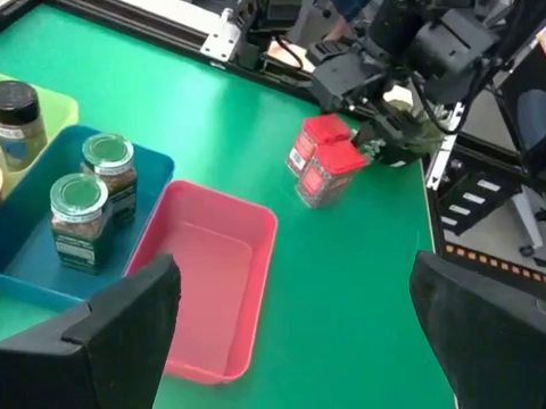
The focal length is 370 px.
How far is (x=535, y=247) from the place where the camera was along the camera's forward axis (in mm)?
1967

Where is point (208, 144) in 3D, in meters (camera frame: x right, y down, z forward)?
(-0.095, -0.088, 0.542)

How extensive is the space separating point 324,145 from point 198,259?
0.221 metres

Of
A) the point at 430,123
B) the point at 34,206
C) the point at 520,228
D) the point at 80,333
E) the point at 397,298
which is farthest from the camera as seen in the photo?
the point at 520,228

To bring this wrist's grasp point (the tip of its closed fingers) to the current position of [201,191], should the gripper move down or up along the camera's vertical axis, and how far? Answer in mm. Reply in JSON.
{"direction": "up", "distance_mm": 35}

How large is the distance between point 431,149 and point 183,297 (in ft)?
1.441

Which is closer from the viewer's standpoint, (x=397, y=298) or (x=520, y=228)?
(x=397, y=298)

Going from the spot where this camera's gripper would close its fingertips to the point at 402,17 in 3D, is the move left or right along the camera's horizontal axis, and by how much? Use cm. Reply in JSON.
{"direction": "right", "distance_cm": 12.6}

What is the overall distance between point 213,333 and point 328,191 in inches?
9.53

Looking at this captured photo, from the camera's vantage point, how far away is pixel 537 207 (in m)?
2.219

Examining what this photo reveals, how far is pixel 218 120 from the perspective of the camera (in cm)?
58.0

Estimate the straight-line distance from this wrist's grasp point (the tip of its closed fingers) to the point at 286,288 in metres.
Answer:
0.340

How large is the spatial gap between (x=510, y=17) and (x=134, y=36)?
59.2 centimetres

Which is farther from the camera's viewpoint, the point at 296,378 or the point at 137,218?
the point at 137,218

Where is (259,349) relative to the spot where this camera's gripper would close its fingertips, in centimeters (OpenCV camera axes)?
(-2.0, 13.3, 27.6)

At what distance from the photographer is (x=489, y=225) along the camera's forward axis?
2023mm

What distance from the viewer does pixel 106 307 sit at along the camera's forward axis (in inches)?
2.75

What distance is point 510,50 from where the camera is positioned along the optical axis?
1.861 feet

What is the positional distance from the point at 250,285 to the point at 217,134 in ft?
0.854

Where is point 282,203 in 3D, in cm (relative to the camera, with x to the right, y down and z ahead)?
(1.3, -0.1, 51.7)

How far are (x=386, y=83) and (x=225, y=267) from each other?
0.289 meters

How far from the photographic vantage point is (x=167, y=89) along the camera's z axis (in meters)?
0.586

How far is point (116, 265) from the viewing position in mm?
387

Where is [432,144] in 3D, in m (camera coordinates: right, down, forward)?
(0.248, -0.093, 0.581)

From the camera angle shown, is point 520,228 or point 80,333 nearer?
point 80,333

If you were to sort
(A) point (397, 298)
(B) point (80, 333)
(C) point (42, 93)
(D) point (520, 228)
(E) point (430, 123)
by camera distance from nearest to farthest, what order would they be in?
(B) point (80, 333) < (C) point (42, 93) < (A) point (397, 298) < (E) point (430, 123) < (D) point (520, 228)

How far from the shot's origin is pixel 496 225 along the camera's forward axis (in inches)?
80.49
